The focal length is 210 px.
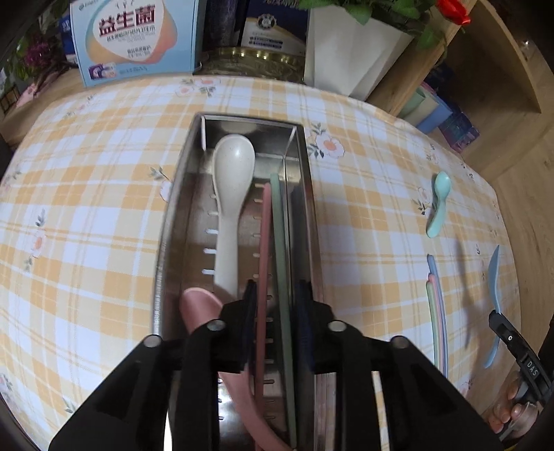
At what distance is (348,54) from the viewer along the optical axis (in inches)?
8.54

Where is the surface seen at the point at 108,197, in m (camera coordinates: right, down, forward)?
(-0.152, -0.030, 0.148)

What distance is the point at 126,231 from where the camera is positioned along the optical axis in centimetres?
14.2

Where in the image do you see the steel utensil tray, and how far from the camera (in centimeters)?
(175,222), 12.2 centimeters

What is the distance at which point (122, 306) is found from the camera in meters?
0.12

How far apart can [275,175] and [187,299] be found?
13.0 cm

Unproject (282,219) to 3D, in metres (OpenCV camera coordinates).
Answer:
(0.005, -0.009, 0.173)

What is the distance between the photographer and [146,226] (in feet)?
0.49

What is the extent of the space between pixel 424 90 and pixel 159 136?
0.51 m

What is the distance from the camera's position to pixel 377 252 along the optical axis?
7.50 inches

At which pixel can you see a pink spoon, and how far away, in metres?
(201,309), 0.117 metres

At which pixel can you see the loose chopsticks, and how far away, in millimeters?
(436, 305), 181 millimeters

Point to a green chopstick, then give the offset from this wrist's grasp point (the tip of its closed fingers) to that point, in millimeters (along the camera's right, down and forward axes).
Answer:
[279,243], offset (3, -25, 35)

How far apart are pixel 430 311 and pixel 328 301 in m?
0.14

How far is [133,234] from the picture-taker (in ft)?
0.47

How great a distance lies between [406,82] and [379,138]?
12.5cm

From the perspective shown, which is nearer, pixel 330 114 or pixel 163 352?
pixel 163 352

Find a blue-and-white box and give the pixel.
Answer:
(135, 37)

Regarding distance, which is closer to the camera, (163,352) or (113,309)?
(163,352)

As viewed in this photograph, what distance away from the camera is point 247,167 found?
0.17 metres

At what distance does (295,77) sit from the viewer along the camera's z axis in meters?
0.35

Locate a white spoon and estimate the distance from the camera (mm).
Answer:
(230, 195), 161 mm

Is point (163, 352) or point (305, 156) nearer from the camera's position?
point (163, 352)
